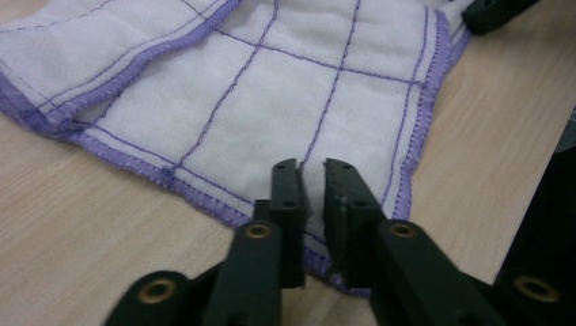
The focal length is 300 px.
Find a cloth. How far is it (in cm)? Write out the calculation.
Position in the image: (200, 91)
Edges: (50, 137), (425, 137)
Size in pixels = 425 - 50 = 375 px
Actual size ~ 15.9 cm
Distance from the camera = focal length * actual size / size in pixels = 300 * 15.9 / 375 = 12.7 cm
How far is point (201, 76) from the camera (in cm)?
14.3
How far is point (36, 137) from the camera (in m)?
0.125
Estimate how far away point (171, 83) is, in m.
0.139
